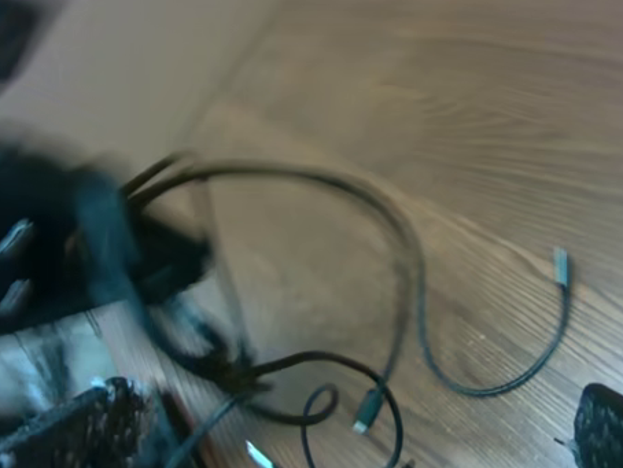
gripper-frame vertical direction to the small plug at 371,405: down
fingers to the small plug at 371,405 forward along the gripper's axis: 234 mm
